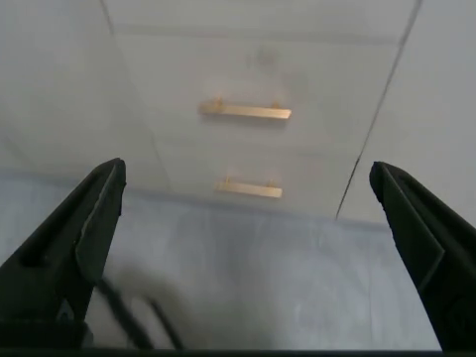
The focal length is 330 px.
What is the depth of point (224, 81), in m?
0.504
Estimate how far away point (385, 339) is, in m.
0.673
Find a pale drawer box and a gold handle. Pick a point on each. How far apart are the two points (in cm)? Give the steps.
Pale drawer box: at (323, 78), depth ≈ 46.7 cm
Gold handle: at (211, 108), depth ≈ 55.2 cm
Offset across the image ≈ 16.7 cm
Depth offset = 55.2 − 46.7 = 8.5 cm
Straight-line distance = √(offset across the image² + depth offset²) = √(16.7² + 8.5²) = 18.7 cm
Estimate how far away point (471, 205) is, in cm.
63.5
